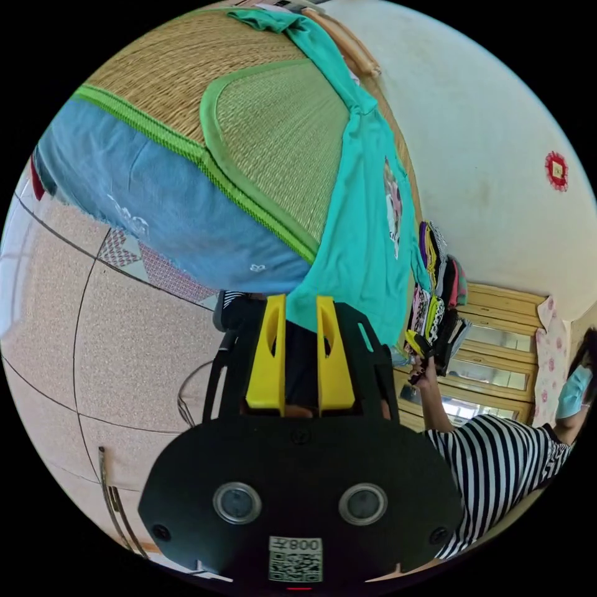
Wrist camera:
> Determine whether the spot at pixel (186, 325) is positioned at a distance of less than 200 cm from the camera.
Yes.
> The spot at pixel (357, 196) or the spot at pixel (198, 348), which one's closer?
The spot at pixel (357, 196).
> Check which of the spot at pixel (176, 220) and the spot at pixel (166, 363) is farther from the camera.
The spot at pixel (166, 363).
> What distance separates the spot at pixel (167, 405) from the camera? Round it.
About 76 cm.
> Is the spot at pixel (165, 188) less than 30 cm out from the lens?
Yes.
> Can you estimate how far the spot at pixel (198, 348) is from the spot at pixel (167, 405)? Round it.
About 43 cm.
